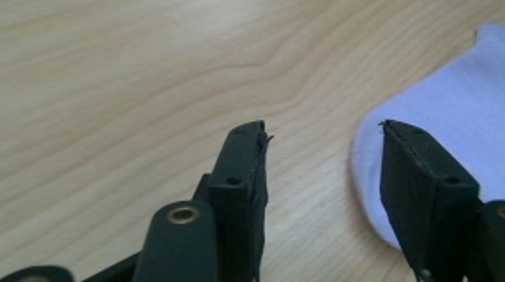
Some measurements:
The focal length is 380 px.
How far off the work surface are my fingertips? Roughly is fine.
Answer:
47 mm
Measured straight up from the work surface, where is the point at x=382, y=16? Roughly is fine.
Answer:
0 mm
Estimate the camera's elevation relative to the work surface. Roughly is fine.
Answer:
145 mm
